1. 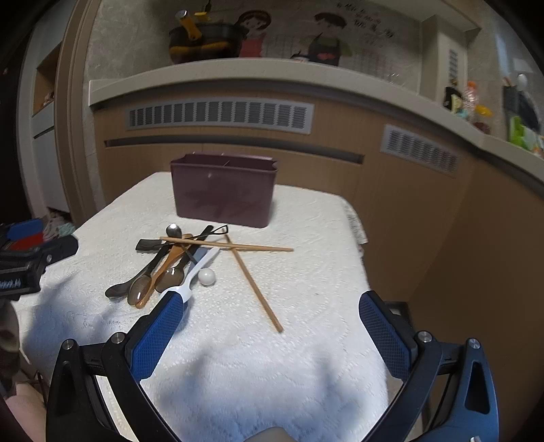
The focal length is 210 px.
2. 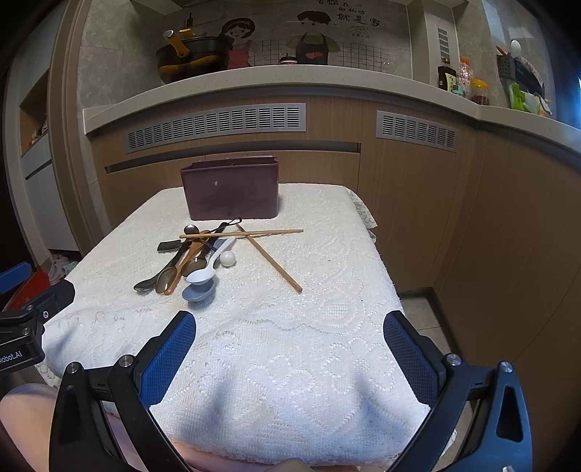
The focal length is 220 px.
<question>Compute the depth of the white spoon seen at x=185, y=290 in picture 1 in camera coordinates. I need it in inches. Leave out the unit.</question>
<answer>8.6</answer>
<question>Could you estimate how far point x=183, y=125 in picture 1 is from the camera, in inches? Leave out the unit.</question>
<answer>20.1</answer>
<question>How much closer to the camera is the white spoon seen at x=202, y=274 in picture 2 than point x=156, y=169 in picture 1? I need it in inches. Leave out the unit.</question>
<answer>13.1</answer>
